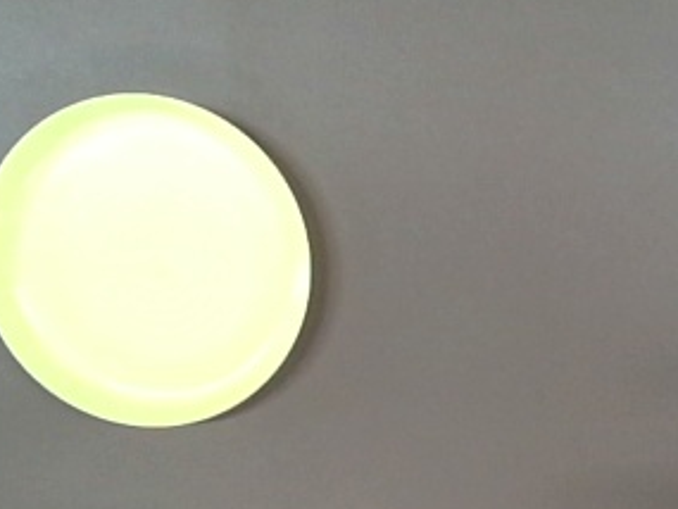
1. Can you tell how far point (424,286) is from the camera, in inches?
20.9
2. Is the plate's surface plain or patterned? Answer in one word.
Plain
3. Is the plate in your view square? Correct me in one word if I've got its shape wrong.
Round
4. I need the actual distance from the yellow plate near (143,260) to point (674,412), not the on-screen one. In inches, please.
12.6
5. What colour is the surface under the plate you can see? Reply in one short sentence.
The surface is brownish grey.
